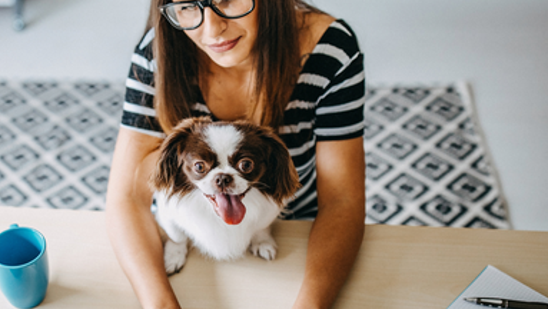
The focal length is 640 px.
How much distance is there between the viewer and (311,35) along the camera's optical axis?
3.66 feet

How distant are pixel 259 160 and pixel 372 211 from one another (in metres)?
1.37

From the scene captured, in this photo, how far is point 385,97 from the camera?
2.69 metres

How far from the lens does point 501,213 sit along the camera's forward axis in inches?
89.3

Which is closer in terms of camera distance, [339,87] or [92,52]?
[339,87]

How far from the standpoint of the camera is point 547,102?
275cm

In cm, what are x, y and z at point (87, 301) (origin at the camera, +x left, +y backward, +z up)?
(29, -98, -23)

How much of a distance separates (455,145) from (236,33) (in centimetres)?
170

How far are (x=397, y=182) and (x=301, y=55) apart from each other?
4.37 ft

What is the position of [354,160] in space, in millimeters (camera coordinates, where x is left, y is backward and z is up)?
(-134, -1137, -11)

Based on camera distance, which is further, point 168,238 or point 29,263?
point 168,238

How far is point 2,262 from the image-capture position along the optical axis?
0.96m

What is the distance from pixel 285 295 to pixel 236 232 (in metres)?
0.13

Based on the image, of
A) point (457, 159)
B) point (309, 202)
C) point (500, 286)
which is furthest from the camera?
point (457, 159)

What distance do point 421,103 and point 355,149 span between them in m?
1.62

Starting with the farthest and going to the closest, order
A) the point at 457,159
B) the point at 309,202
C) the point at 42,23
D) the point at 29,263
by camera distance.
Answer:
the point at 42,23, the point at 457,159, the point at 309,202, the point at 29,263

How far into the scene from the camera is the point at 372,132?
8.28 feet

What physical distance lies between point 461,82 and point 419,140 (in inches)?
17.3

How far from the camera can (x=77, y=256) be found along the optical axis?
104cm

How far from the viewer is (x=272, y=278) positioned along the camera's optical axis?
1.04 m

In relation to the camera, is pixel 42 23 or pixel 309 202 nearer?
pixel 309 202

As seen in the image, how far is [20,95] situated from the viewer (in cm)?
257

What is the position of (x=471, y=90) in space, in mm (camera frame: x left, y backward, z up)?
(-787, -2769, 259)
